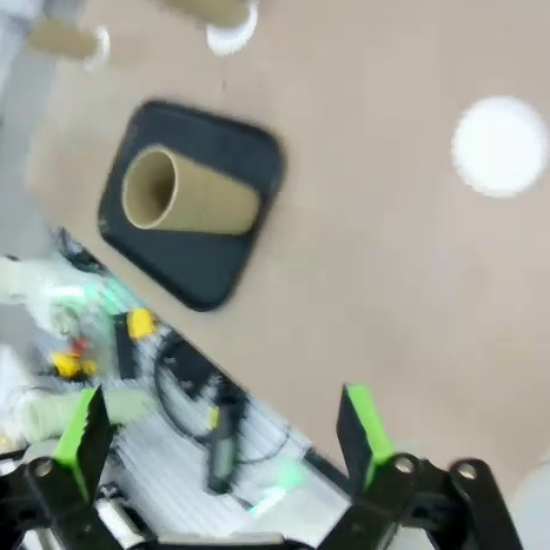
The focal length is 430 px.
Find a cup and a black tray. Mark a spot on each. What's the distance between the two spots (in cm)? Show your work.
Cup: pixel (227, 203), depth ≈ 48.3 cm
Black tray: pixel (198, 267), depth ≈ 60.2 cm
Difference in the image plane ≈ 8.1 cm
Depth difference = 60.2 - 48.3 = 11.9 cm
Total distance = sqrt(difference in the image plane^2 + depth difference^2) = sqrt(8.1^2 + 11.9^2) = 14.4 cm
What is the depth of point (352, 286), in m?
0.46
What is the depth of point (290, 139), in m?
0.51
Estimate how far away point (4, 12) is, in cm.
298.1
